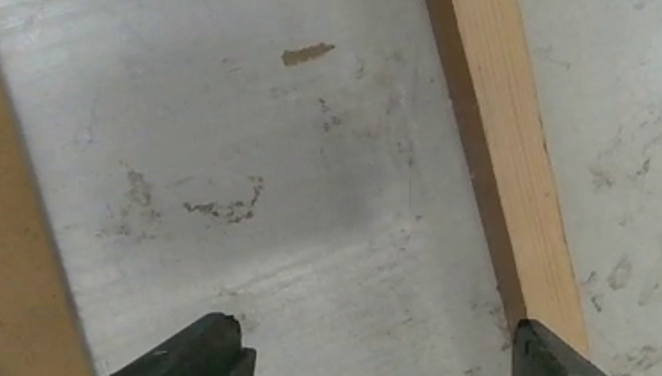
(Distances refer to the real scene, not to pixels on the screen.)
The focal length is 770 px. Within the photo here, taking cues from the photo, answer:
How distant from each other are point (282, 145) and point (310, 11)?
1.27 inches

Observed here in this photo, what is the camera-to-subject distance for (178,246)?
0.636 feet

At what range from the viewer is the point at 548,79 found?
19.9 cm

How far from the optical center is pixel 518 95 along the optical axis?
0.178 metres

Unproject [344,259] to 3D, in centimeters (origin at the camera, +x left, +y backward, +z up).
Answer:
(-0.4, -20.3, -1.9)

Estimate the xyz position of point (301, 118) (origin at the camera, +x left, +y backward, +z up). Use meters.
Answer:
(0.007, -0.190, 0.017)

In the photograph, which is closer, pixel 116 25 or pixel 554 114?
pixel 116 25

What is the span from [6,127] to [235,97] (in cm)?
5.0

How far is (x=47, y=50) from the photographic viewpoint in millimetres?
176

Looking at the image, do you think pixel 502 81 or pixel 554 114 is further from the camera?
pixel 554 114

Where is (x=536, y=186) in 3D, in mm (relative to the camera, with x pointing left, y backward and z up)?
(-50, -186, 0)

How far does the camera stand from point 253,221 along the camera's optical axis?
0.643 ft

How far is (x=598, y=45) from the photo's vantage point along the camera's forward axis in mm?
200

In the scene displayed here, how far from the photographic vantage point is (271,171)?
0.193m

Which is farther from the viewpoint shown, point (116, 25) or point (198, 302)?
point (198, 302)

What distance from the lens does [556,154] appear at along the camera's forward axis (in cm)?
20.6

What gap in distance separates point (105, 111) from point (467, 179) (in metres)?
0.091

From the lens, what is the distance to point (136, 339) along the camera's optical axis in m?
0.199

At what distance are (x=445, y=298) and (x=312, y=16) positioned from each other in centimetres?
8.4

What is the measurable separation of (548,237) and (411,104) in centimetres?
4.8
